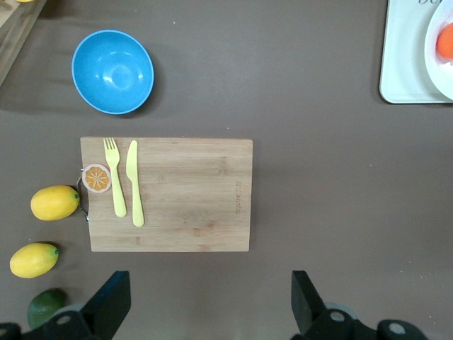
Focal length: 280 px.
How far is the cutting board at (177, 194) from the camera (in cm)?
56.2
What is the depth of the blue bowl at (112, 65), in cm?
48.5
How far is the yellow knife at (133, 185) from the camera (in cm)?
56.7
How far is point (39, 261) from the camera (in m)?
0.530
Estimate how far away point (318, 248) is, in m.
0.606
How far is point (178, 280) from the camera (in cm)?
60.6
